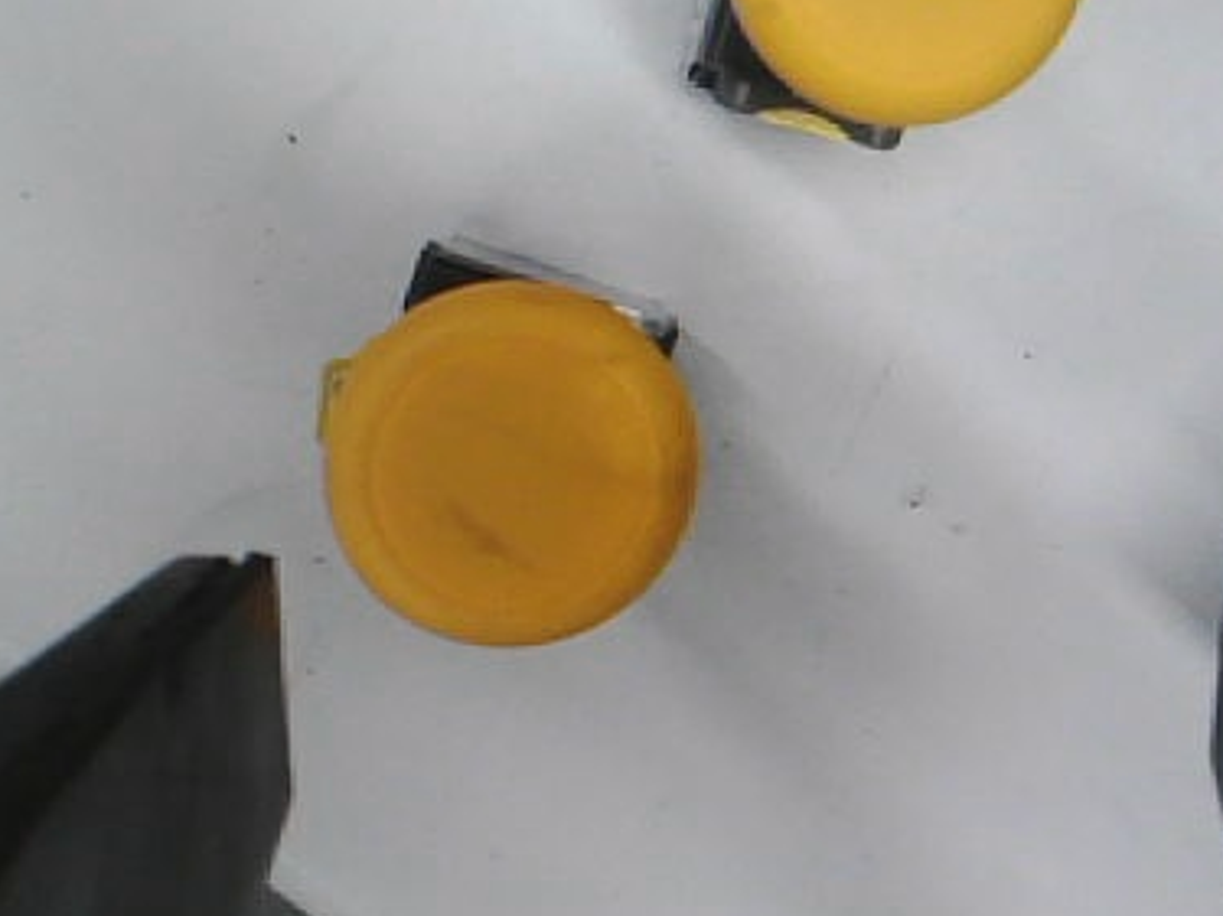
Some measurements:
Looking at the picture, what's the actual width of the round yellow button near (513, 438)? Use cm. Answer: 4 centimetres.
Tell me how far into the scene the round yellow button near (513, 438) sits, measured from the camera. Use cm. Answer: 16 centimetres.
